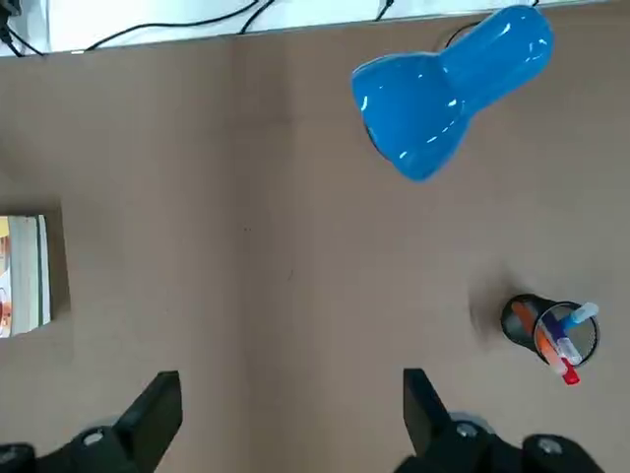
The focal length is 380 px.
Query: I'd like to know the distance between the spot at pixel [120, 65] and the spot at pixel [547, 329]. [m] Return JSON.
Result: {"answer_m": 0.734}
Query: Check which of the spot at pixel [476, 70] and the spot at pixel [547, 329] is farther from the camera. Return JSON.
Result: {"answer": "spot at pixel [547, 329]"}
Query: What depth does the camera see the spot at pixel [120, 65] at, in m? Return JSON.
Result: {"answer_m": 0.589}
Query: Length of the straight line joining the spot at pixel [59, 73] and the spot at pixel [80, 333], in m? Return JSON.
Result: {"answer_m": 0.407}
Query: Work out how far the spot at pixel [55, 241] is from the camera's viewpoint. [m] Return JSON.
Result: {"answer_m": 0.591}
